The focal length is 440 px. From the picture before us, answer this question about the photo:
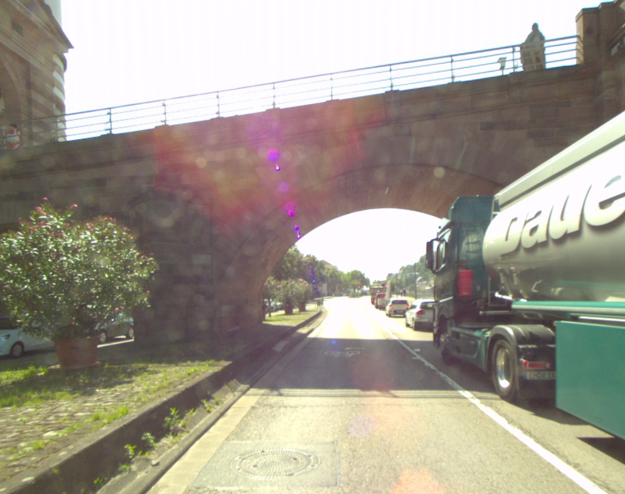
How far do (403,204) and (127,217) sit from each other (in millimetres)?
10706

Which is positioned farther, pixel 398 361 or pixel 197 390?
pixel 398 361

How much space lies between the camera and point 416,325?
19.8m

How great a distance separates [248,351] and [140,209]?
5883mm

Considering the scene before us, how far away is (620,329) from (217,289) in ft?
38.4

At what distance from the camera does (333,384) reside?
8653 mm

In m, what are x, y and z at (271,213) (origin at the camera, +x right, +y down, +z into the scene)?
(-1.25, -1.01, 14.10)

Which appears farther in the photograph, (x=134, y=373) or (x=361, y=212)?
(x=361, y=212)

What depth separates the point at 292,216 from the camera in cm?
1584

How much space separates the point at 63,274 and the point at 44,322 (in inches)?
37.0

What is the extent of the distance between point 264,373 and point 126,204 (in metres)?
8.14

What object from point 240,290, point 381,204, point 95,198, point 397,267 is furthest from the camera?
point 397,267

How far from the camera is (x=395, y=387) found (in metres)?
8.17

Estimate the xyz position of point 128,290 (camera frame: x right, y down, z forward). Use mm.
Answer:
(-3334, 813, 8103)

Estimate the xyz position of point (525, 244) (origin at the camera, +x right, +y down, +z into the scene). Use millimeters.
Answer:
(3004, -23, 6211)

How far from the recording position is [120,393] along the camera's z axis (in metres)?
6.19

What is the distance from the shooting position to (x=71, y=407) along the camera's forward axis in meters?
5.52

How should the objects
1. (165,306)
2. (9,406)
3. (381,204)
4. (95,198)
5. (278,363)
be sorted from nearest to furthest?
1. (9,406)
2. (278,363)
3. (165,306)
4. (95,198)
5. (381,204)

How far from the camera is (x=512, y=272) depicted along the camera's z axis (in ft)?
22.0

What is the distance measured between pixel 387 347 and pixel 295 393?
758 cm

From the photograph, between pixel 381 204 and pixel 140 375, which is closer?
pixel 140 375

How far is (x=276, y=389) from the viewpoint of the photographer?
8.08 metres

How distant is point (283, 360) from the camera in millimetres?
11725
